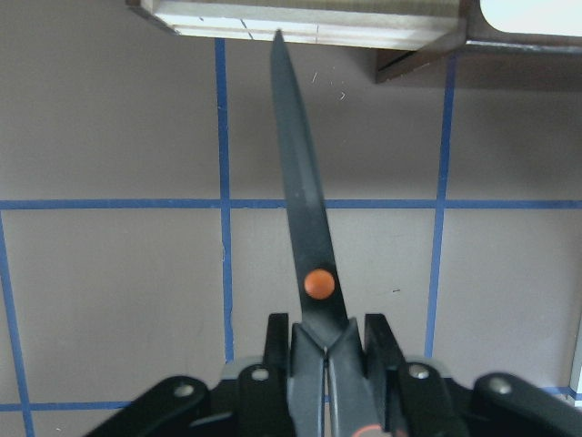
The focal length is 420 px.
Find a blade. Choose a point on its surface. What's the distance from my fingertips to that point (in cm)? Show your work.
Where the fingertips would meet: at (326, 370), depth: about 16.0 cm
Blade: at (324, 316), depth: about 13.9 cm
Forward = object depth - fingertip depth = 13.9 - 16.0 = -2.1 cm
Right of the fingertips: about -0.2 cm
Down from the fingertips: about -2.6 cm
Distance = sqrt(forward^2 + right^2 + down^2) = sqrt((-2.1)^2 + (-0.2)^2 + (-2.6)^2) = 3.3 cm
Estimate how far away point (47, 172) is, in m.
0.438
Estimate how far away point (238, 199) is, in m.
0.454
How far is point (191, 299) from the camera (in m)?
0.470
